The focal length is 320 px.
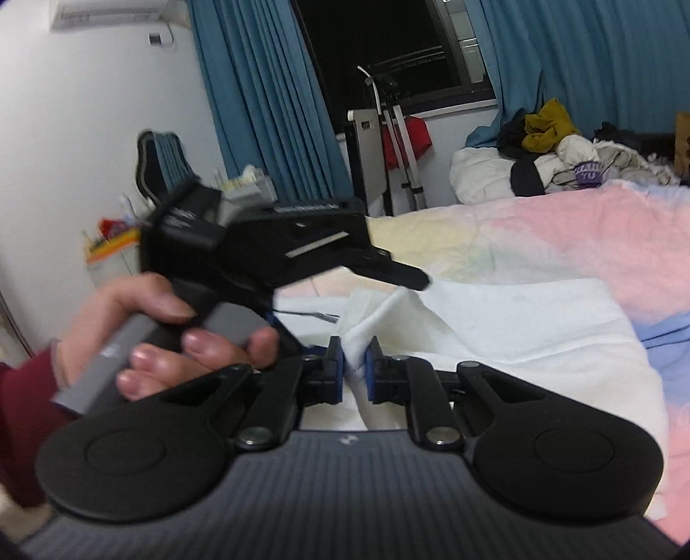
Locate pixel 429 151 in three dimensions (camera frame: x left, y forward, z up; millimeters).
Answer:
(-442, 1663, 650)

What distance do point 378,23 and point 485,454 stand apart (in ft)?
6.996

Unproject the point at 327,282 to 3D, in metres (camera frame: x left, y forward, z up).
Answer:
(0.039, 0.564, -0.025)

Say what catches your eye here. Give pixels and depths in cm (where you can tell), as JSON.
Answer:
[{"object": "metal rack", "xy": [398, 145], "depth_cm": 147.0}, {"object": "dark window", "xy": [388, 43]}, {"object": "air conditioner", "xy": [112, 13]}]

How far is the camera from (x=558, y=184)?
3.108 ft

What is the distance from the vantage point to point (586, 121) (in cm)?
117.3

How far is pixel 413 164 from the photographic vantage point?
1.448 metres

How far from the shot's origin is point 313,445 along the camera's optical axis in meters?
0.054

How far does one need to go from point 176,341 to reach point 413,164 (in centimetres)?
145.2

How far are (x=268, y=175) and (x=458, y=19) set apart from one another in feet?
5.246

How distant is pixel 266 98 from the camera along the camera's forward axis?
6.053 feet

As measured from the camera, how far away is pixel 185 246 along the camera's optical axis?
17.2 centimetres

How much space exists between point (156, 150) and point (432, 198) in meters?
1.727

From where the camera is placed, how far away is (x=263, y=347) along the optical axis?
6.95 inches

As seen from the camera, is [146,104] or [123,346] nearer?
[123,346]

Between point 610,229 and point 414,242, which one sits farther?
point 414,242

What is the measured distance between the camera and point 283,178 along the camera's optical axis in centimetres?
204.3

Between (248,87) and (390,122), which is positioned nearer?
(390,122)
